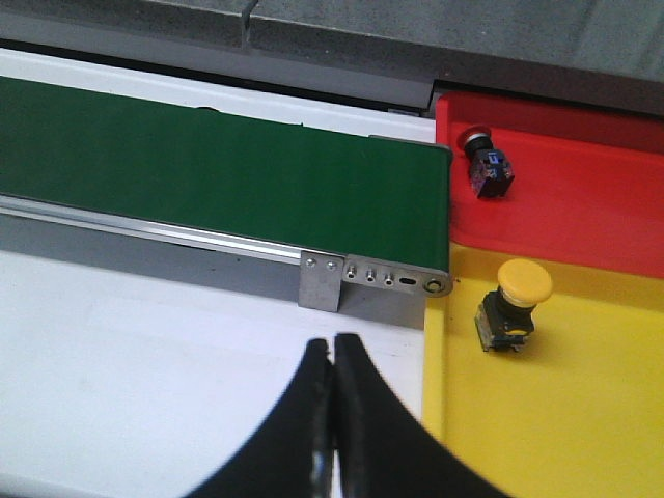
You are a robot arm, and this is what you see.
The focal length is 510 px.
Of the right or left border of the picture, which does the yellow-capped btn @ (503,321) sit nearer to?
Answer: right
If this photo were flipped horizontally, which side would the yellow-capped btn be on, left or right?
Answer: left
